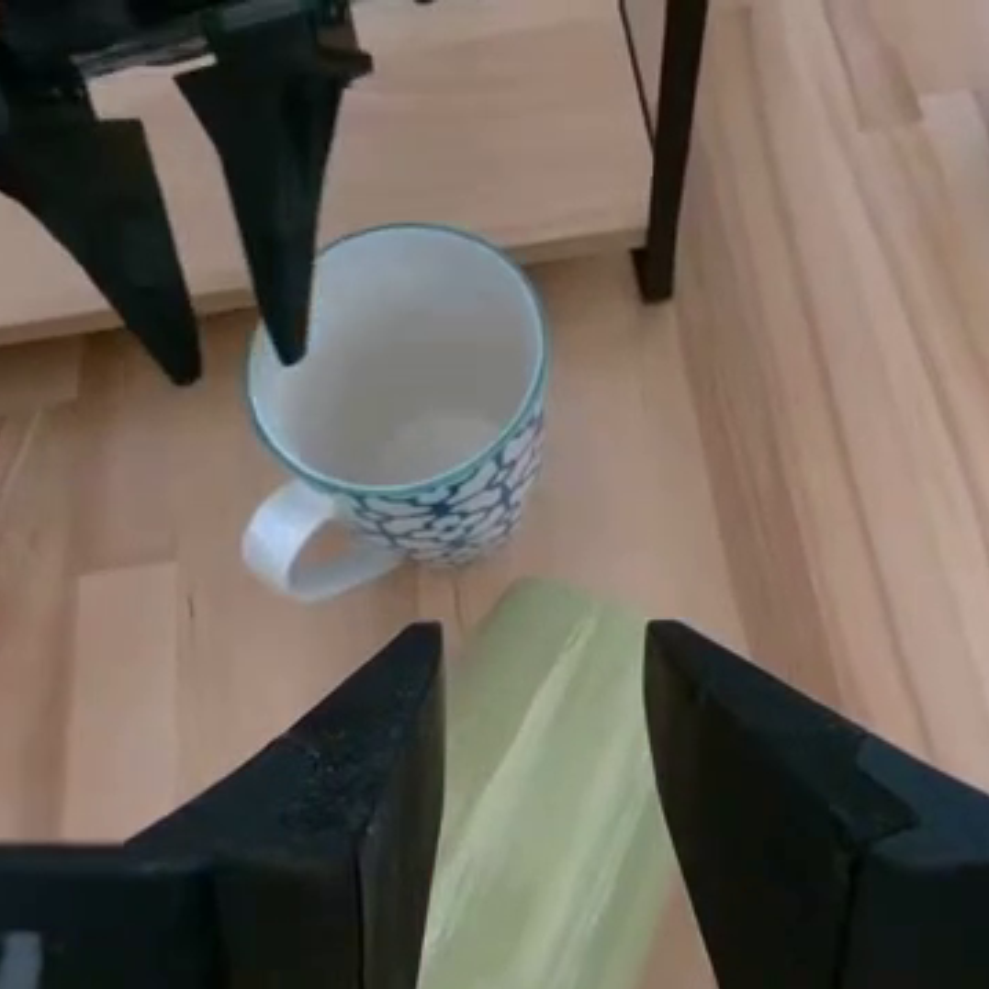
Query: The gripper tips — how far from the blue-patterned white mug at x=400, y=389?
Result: Approx. 0.183 meters.
